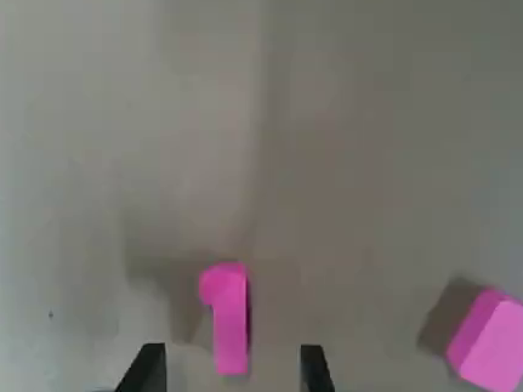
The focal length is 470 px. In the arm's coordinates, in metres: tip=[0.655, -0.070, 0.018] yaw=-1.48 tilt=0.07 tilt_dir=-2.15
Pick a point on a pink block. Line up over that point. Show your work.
Pink block: pixel (498, 337)
Where the gripper would land: (234, 354)
Error right in the image ≈ 0.093 m
Error up in the image ≈ 0.004 m
Image right, in the arm's axes = (cos(yaw), sin(yaw)) = (cos(-1.48), sin(-1.48)) = (0.091, -0.996)
Image up, in the arm's axes = (-sin(yaw), cos(yaw)) = (0.996, 0.091)
Move = error right * image right + error up * image up = 0.093 * (0.091, -0.996) + 0.004 * (0.996, 0.091) = (0.012, -0.092) m
New position = tip + move = (0.655, -0.070) + (0.012, -0.092) = (0.667, -0.162) m
Distance to move = sqrt(0.012^2 + (-0.092)^2) = 0.093 m
Lined up to begin with (within 0.02 m)? 0.093 >= 0.02, so no
